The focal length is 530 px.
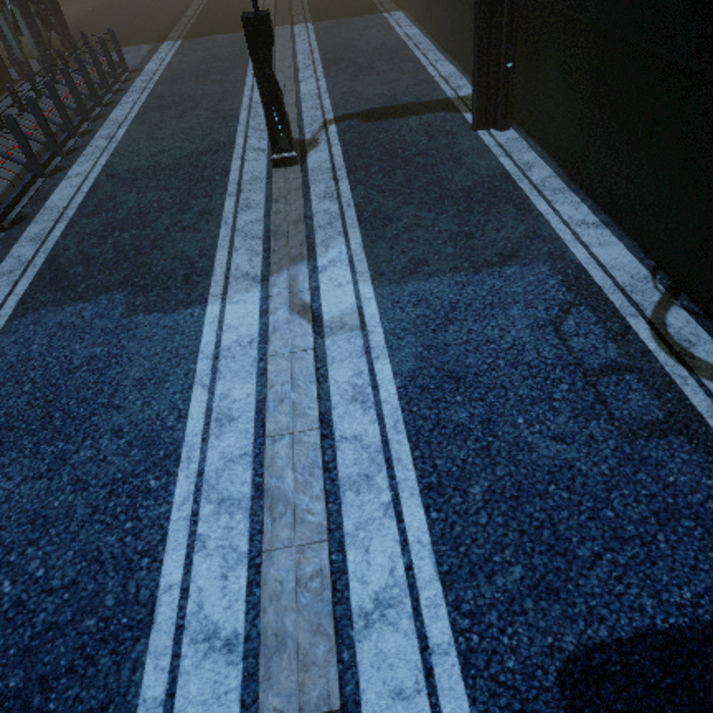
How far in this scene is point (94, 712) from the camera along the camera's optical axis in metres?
3.67

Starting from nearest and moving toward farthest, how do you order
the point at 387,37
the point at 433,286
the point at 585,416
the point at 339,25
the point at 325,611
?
the point at 325,611
the point at 585,416
the point at 433,286
the point at 387,37
the point at 339,25

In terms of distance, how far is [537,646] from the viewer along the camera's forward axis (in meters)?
3.57

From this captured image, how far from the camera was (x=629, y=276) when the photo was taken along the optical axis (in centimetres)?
661

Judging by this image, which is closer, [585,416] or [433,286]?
[585,416]

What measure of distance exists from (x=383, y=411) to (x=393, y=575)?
1.75 m

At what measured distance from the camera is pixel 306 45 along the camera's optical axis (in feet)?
60.1

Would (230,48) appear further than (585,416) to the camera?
Yes

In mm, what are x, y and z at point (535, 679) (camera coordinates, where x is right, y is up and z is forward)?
(1212, -2178, 3427)

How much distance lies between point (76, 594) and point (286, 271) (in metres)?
4.72

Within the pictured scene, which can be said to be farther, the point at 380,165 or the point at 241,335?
the point at 380,165

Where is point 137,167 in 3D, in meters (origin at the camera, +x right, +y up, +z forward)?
(-4.53, 3.92, 11.44)

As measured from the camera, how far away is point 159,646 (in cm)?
395

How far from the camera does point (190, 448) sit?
17.7 ft

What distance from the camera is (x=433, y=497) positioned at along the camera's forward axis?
458 cm

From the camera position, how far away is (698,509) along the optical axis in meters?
4.16

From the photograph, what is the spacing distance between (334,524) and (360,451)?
783 mm

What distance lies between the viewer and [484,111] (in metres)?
10.6

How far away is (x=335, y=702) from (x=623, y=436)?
11.0ft

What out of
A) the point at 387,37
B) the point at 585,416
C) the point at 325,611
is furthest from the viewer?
the point at 387,37

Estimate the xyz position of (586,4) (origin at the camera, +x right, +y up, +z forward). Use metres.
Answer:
(3.12, 4.74, 7.11)

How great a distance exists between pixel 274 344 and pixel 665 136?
207 inches

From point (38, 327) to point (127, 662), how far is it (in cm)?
505
